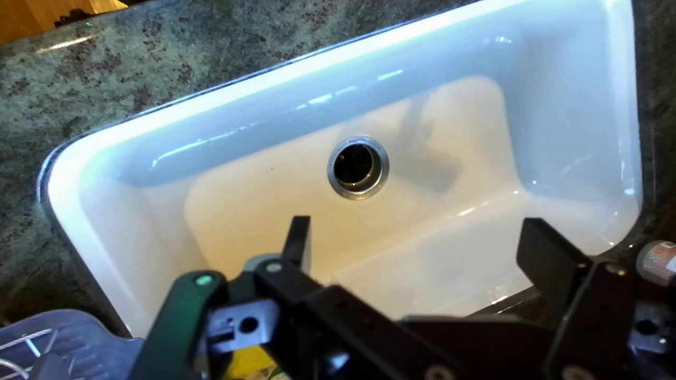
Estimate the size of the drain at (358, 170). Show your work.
Physical size ≈ 11.3 cm
Edges: (358, 136), (358, 199)
Apparent size = 199 − 136 = 63 px
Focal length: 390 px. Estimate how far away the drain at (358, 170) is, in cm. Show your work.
Distance from the camera = focal length × physical size / apparent size = 390 × 11.3 / 63 = 70.0 cm
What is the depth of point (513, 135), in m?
0.725
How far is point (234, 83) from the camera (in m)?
0.387
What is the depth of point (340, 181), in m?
0.692
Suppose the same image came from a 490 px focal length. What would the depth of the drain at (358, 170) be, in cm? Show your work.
Distance from the camera = focal length × physical size / apparent size = 490 × 11.3 / 63 = 87.9 cm
